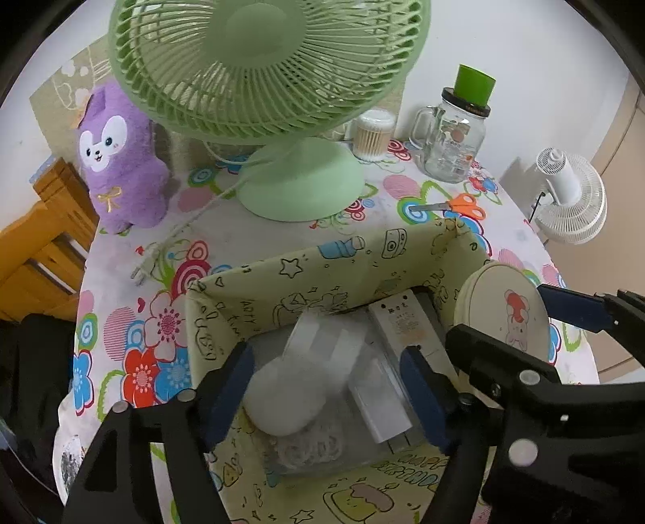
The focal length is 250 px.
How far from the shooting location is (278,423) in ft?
0.43

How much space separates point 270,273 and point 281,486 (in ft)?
0.49

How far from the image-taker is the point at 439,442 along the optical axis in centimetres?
6.0

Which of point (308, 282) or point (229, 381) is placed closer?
point (229, 381)

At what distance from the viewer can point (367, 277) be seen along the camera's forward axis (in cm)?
16.8

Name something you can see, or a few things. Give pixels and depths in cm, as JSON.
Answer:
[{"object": "white plug block", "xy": [379, 398], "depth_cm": 14.5}, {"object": "yellow-green fabric box", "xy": [322, 258], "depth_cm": 14.0}]

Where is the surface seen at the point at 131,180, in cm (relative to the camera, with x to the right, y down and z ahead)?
(-23.4, -12.2, 21.2)

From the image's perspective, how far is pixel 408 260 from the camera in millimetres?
167

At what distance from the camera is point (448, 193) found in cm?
31.6

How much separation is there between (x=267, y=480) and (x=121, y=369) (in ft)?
0.63

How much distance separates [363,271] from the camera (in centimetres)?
16.0

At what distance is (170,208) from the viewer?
0.946 ft

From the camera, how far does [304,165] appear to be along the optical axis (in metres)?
0.28

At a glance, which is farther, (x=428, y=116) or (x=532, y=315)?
(x=428, y=116)

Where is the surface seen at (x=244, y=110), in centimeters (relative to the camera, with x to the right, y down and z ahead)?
(-5.2, -11.0, 12.5)

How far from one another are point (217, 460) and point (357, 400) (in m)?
0.09

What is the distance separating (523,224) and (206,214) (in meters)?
0.48

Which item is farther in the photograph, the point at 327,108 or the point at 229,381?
the point at 327,108
